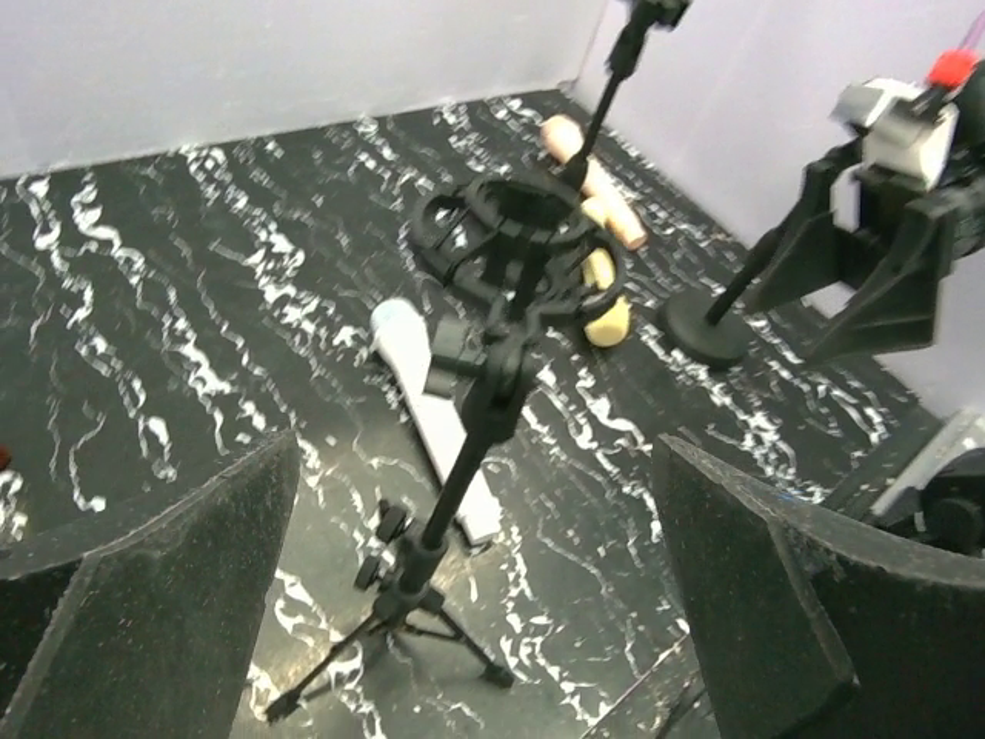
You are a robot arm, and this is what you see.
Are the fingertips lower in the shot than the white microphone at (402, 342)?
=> yep
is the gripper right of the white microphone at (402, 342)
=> yep
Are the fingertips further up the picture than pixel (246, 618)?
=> yep
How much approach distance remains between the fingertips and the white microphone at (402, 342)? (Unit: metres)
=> approx. 0.285 m
